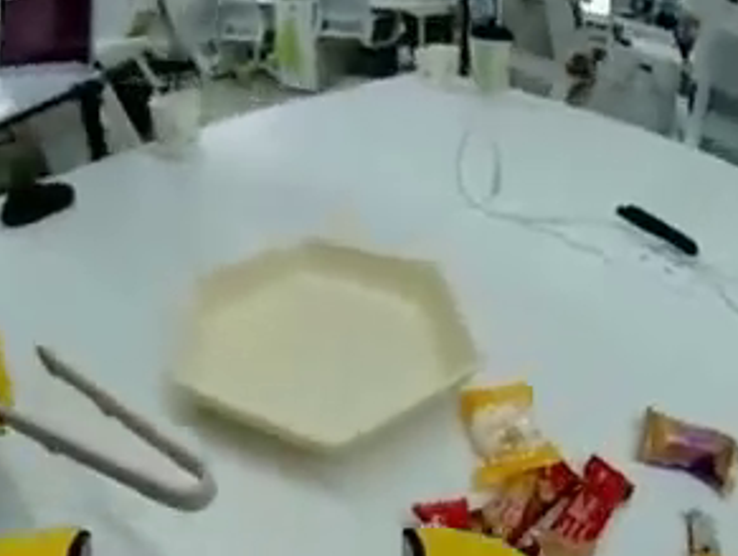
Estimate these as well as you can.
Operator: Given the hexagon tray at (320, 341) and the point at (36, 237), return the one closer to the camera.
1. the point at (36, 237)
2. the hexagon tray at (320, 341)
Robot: 2
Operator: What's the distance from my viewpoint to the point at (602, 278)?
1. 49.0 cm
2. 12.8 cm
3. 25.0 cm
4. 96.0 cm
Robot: 1
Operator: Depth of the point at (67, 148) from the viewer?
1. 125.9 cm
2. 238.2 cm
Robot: 2
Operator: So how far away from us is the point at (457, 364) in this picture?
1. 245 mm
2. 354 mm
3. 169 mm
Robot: 2
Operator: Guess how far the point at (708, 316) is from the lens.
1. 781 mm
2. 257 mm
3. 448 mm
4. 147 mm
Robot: 3
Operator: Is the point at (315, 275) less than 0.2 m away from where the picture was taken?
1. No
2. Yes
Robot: 1
